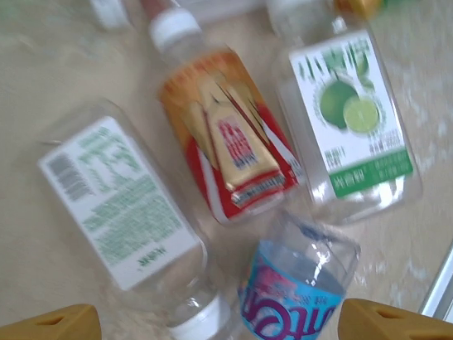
- Does a band rising from the image's bottom edge touch the bottle at column 335, row 94 before it touches the white cap at column 204, row 325?
- No
- In the camera image, is it false that the bottle at column 335, row 94 isn't on the white cap at column 204, row 325's right?
- Yes
- To slide the white cap at column 204, row 325 toward the bottle at column 335, row 94, which way should I push it, left or right, from the camera's view?
- Right
